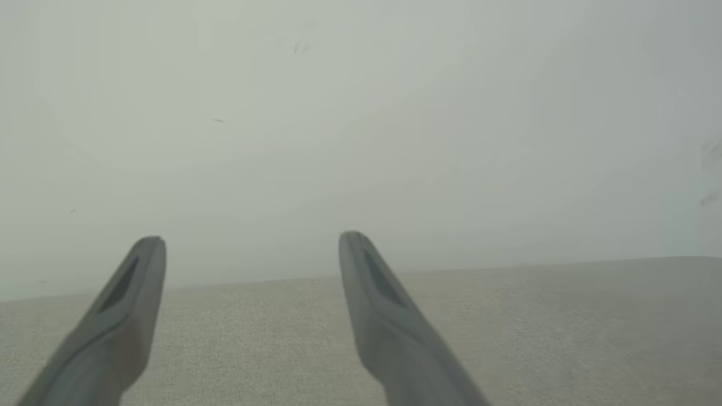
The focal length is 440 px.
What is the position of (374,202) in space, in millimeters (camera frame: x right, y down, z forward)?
(17, -1, 673)

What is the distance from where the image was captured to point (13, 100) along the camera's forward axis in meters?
0.48

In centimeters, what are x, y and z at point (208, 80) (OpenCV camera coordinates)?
(-19.5, -15.9, 54.4)

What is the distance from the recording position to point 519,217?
76.1 cm

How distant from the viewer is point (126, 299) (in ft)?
0.24

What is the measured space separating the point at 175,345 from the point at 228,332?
0.05 meters

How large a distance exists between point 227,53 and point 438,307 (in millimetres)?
392

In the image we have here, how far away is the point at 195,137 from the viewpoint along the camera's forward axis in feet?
1.85

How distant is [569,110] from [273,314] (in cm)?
54.0

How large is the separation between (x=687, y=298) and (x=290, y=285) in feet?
1.42

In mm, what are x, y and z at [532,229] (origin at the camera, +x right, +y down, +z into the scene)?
(272, 44, 776)

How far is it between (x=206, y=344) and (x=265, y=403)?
91 millimetres

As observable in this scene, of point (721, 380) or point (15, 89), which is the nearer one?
point (721, 380)

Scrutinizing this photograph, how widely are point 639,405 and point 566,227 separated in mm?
465

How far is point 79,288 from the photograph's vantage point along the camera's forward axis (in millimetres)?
588

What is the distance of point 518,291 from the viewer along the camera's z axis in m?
0.52

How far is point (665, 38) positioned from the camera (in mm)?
717

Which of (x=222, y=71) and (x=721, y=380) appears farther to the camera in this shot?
(x=222, y=71)

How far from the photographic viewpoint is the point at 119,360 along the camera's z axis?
0.226 feet

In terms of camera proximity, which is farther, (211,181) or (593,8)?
(593,8)

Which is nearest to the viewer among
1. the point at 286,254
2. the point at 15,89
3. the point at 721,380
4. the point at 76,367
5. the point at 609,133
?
the point at 76,367

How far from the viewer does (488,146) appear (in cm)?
69.7

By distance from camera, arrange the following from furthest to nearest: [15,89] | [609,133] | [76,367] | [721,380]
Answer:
[609,133] → [15,89] → [721,380] → [76,367]
